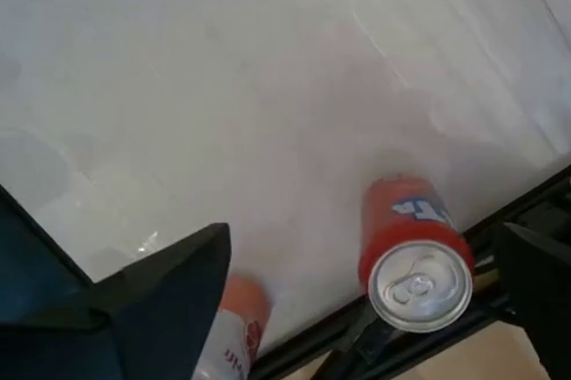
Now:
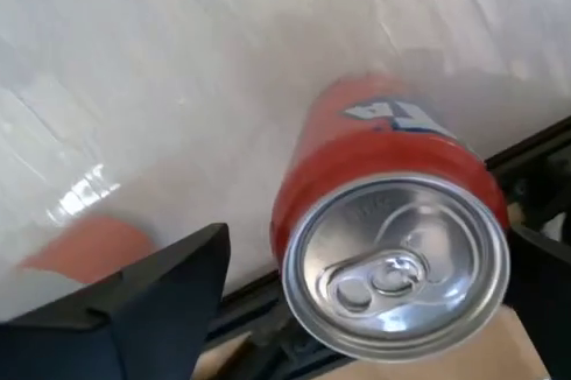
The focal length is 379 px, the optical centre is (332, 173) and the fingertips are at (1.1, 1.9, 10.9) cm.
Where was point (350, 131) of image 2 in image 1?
[394, 221]
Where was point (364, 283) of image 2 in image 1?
[405, 291]
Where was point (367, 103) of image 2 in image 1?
[402, 202]
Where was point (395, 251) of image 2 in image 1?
[419, 275]
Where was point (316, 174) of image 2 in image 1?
[380, 244]
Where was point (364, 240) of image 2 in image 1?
[404, 270]
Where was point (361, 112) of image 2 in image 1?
[399, 209]
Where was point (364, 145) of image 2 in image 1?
[401, 229]
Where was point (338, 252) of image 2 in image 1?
[393, 276]
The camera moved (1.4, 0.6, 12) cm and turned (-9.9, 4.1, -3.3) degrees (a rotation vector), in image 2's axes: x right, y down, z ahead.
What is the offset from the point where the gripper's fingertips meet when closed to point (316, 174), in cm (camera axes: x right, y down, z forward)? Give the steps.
Match in image 1: (380, 244)
Lens distortion: small
Without the rotation = (380, 244) rotated by (9.9, -4.1, 3.3) degrees = (350, 179)
Parallax in x = 350 − 316 = 34 px
Pixels from centre = 350 − 332 = 18 px
Depth = (focal length × move right − pixels from centre × move ahead) / parallax = (379 × 1.4 − 18 × 12) / 34 = (530.6 − 216) / 34 = 314.6 / 34 = 9.3 cm
Right of the camera = (x − centre x) × depth / focal length = (316 − 332) × 9.3 / 379 = -0.4 cm
Down from the camera = (y − centre y) × depth / focal length = (174 − 173) × 9.3 / 379 = 0.0 cm
Offset = (right, down, depth) − fingertips = (-0.4, 0.0, 9.3) − (1.1, 1.9, 10.9) = (-1.5, -1.9, -1.6) cm
Is that point where the fingertips would close? no
